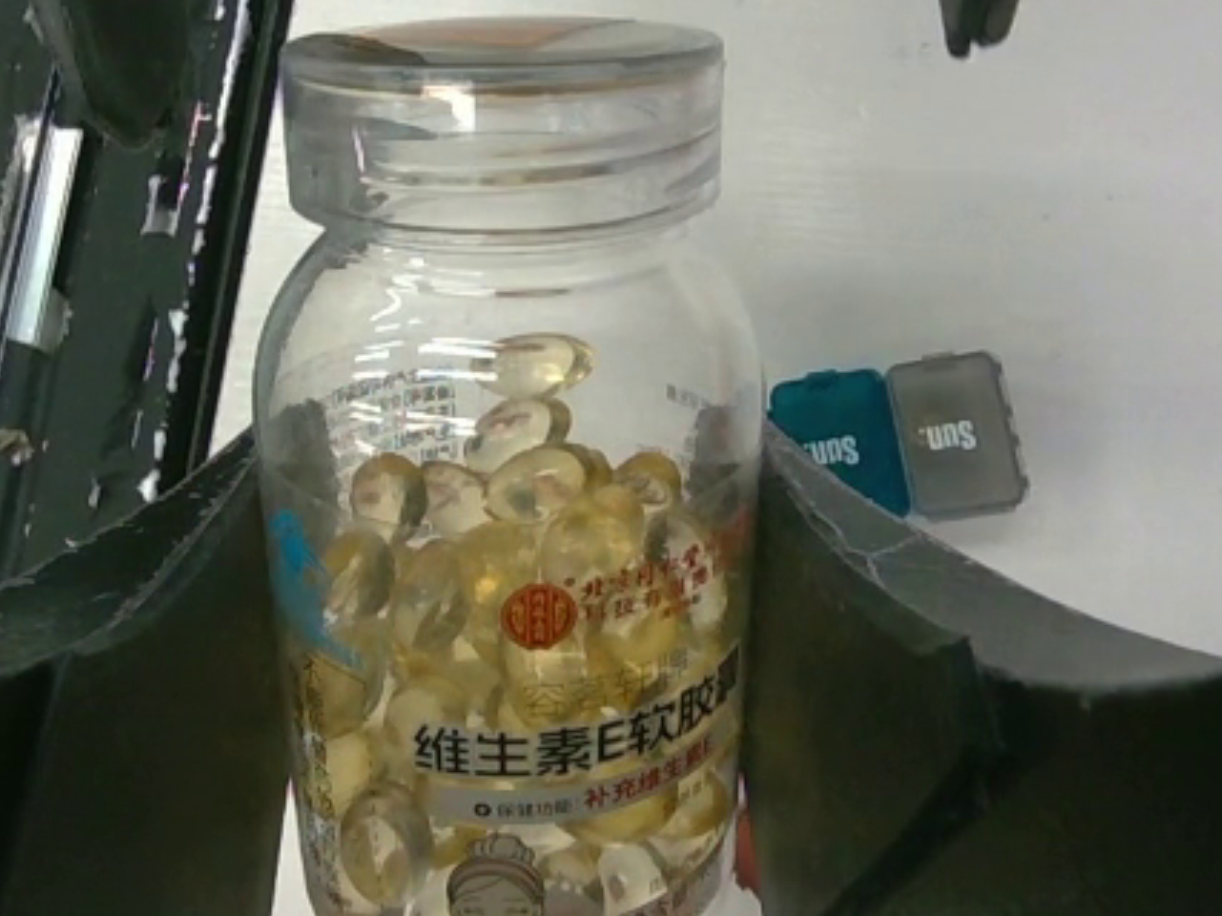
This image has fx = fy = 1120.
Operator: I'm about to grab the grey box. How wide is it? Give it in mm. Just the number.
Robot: 26
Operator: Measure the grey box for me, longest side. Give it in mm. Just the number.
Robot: 39
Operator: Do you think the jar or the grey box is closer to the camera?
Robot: jar
